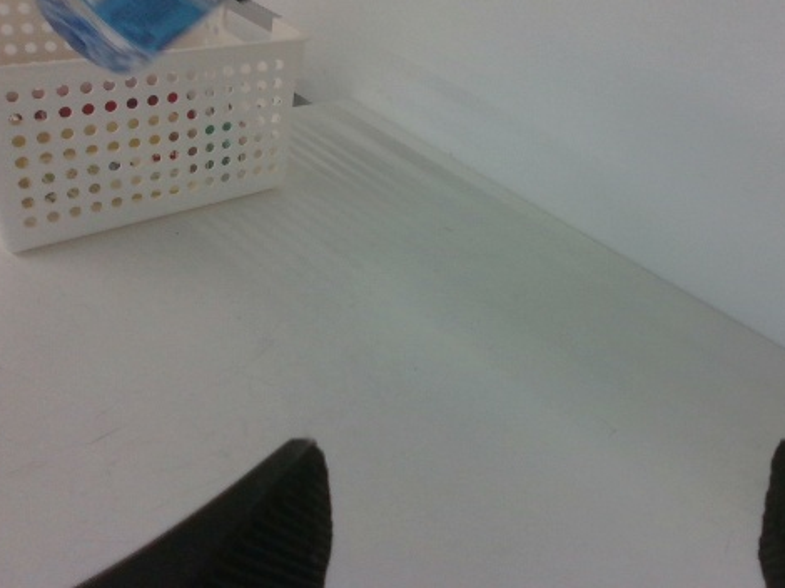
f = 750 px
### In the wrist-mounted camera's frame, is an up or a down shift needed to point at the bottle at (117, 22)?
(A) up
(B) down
A

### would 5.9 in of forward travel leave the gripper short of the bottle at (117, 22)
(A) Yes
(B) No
A

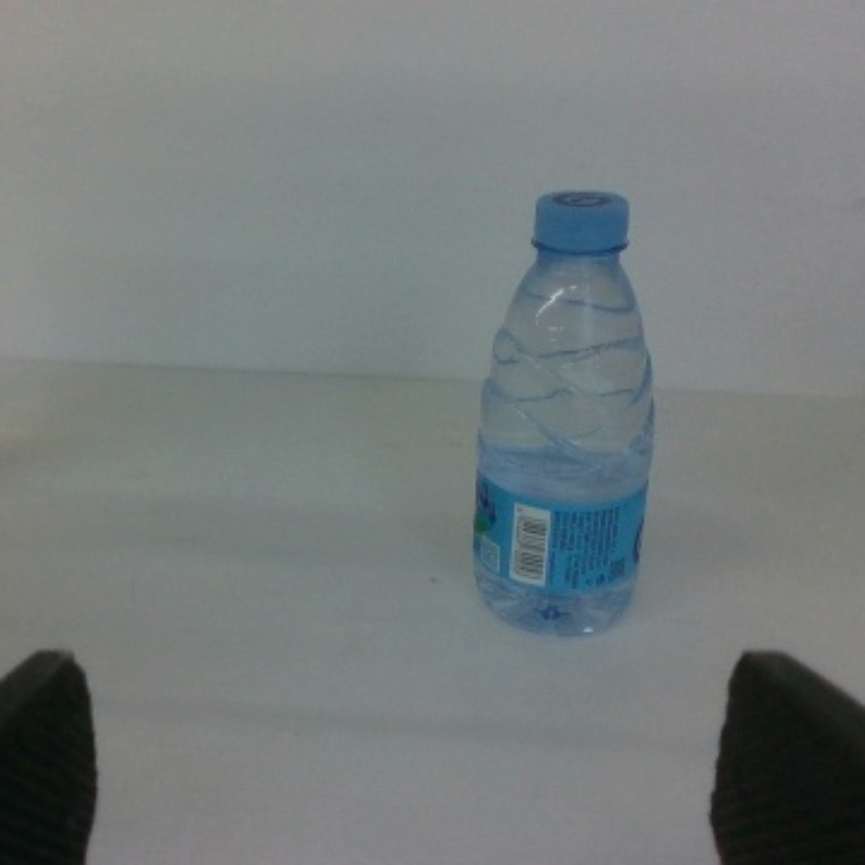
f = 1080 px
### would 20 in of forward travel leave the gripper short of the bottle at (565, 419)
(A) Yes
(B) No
B

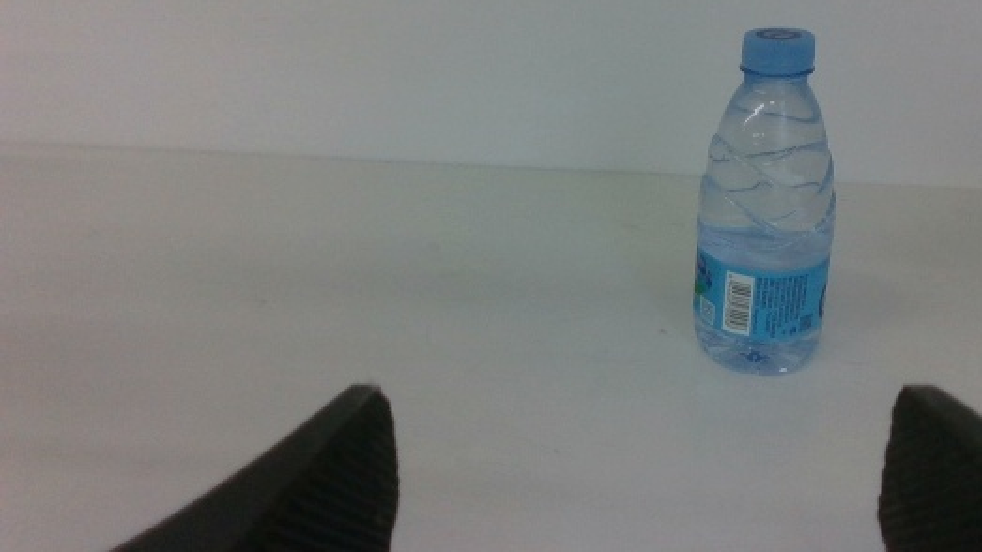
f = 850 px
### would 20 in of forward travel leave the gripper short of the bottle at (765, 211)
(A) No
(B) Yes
A

